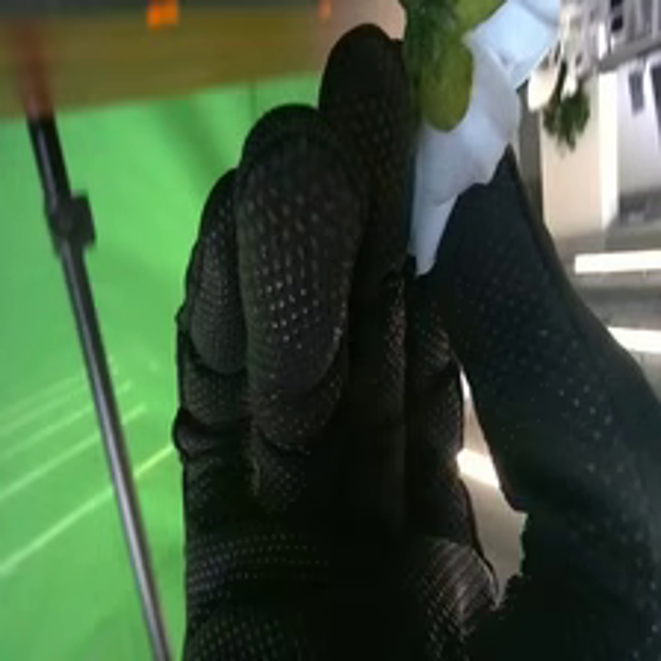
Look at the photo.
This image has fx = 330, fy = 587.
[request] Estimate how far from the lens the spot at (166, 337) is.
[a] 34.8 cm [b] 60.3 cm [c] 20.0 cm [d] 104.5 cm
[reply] [d] 104.5 cm
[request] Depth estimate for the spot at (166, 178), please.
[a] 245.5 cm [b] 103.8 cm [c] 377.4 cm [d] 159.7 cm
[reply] [b] 103.8 cm
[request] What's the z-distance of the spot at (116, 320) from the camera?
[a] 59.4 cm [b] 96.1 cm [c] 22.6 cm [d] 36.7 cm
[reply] [b] 96.1 cm
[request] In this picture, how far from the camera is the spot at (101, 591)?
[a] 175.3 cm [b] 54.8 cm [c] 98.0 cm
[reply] [c] 98.0 cm
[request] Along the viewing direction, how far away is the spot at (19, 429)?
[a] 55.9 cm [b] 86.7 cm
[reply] [b] 86.7 cm
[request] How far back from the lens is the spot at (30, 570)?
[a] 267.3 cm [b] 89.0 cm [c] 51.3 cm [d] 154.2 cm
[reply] [b] 89.0 cm
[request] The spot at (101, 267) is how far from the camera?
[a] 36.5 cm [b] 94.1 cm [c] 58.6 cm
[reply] [b] 94.1 cm
